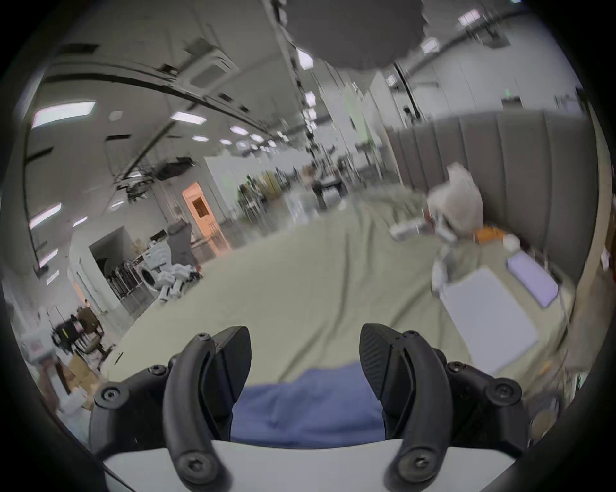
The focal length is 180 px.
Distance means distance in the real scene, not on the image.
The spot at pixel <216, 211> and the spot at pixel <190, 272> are 673 cm apart.
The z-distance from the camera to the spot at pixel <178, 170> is 570 cm.
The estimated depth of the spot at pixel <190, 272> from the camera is 103 cm.
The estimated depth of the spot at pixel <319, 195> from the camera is 411 cm.
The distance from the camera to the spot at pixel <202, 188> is 647 cm.
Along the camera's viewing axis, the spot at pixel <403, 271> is 45 cm out.
